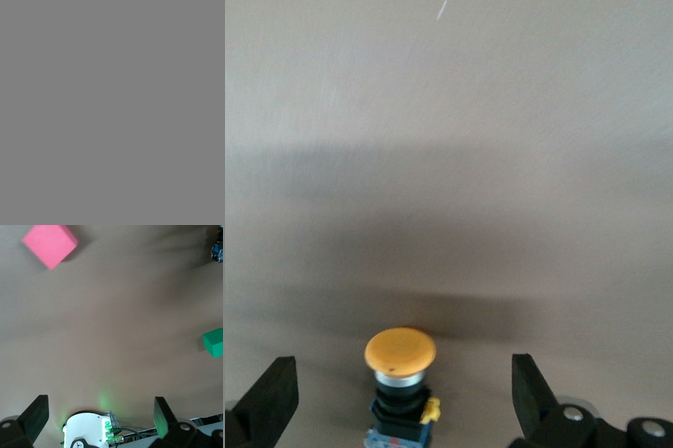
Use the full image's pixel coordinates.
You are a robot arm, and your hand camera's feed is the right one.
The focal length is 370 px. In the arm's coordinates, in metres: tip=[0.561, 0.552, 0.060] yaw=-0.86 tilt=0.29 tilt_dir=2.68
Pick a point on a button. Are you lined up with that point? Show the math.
Button: pixel (399, 352)
Spot straight below the gripper: (434, 307)
Error right in the picture ≈ -0.015 m
Error up in the picture ≈ -0.019 m
Picture right, in the arm's axes = (cos(yaw), sin(yaw)) = (cos(-0.86), sin(-0.86)) = (0.652, -0.758)
Picture up, in the arm's axes = (-sin(yaw), cos(yaw)) = (0.758, 0.652)
Move = error right * picture right + error up * picture up = -0.015 * (0.652, -0.758) + (-0.019) * (0.758, 0.652) = (-0.024, -0.001) m
Target = tip + move = (0.561, 0.552) + (-0.024, -0.001) = (0.537, 0.551) m
Length of the move = sqrt((-0.024)^2 + (-0.001)^2) = 0.024 m
Lined up (within 0.02 m)? 0.024 >= 0.02, so no
